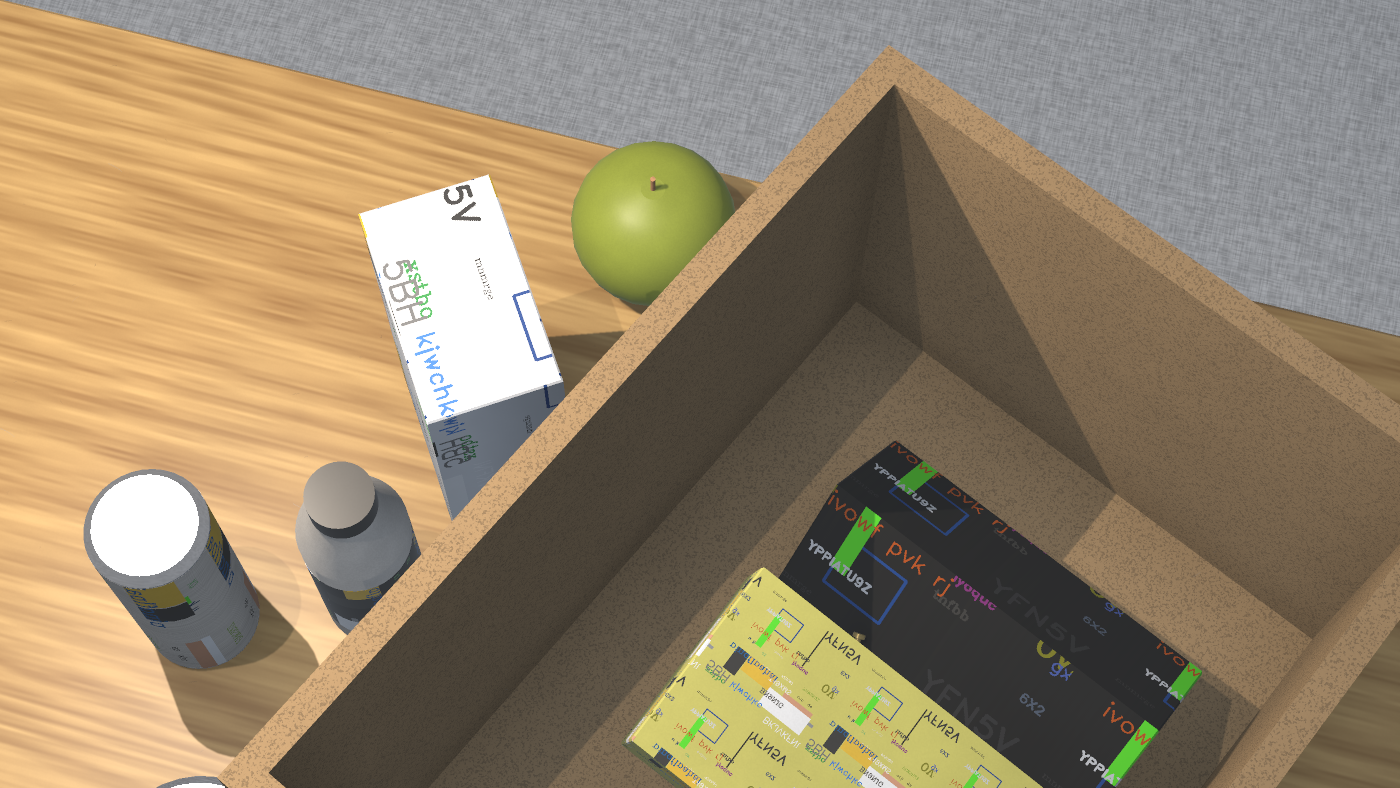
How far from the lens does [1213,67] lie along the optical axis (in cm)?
202.4

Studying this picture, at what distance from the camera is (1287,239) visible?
1.962m

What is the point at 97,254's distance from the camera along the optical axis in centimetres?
116.4

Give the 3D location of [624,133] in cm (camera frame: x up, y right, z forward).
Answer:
(22.5, -6.5, 199.4)

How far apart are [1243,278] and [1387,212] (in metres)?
0.143

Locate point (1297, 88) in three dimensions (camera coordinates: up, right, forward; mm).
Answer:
(266, 521, 2017)

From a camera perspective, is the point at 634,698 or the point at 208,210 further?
the point at 208,210

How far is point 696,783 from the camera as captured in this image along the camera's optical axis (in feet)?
3.064

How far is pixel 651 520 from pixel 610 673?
0.243 ft

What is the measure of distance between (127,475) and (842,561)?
0.312 m

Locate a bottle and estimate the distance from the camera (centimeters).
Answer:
[353,539], 98.2 centimeters

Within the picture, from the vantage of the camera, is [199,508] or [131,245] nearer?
[199,508]

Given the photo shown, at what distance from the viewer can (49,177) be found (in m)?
1.180

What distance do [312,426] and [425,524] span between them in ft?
0.251

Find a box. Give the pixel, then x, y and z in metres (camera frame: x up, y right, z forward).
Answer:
(987, 624), at (-0.100, 0.125, 1.002)

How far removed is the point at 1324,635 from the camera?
1003 millimetres

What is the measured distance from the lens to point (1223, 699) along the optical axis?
1080 millimetres

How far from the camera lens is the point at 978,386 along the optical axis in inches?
44.57

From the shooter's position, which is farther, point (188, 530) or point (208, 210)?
point (208, 210)
